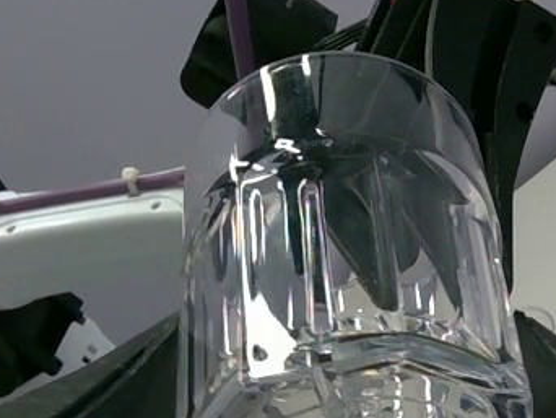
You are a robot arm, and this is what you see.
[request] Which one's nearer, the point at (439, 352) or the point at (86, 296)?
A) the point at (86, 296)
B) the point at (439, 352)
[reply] B)
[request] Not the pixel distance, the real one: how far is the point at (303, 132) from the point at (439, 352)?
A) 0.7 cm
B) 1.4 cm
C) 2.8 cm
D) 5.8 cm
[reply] D)
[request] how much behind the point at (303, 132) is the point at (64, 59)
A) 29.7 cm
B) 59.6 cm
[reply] B)
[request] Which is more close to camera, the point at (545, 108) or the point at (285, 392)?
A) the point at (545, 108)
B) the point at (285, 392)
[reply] B)
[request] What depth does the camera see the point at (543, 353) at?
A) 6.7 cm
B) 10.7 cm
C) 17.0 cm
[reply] B)
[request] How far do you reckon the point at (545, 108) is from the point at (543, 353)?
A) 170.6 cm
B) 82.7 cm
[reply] B)
